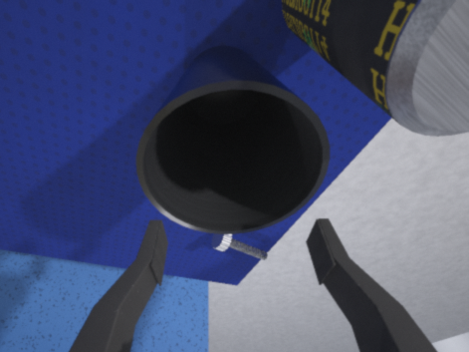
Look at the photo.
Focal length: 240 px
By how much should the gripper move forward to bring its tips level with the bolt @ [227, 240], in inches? 4in
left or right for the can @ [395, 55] right
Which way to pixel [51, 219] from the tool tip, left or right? left
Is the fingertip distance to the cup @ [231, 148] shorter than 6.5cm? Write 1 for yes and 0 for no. 0
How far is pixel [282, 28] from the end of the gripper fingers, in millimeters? 143mm
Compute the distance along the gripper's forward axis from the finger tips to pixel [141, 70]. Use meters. 0.12m
